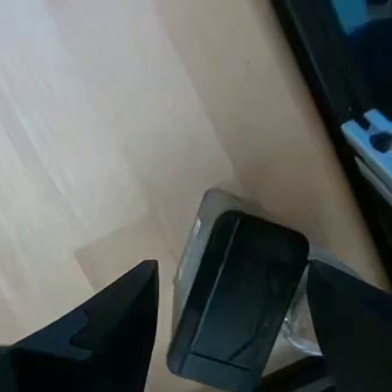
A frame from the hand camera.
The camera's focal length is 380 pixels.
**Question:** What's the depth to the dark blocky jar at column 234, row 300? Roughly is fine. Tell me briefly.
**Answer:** 12 cm or so.

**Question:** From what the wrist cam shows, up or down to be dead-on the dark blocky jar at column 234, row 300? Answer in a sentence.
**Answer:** It has to go down to point at the dark blocky jar at column 234, row 300.

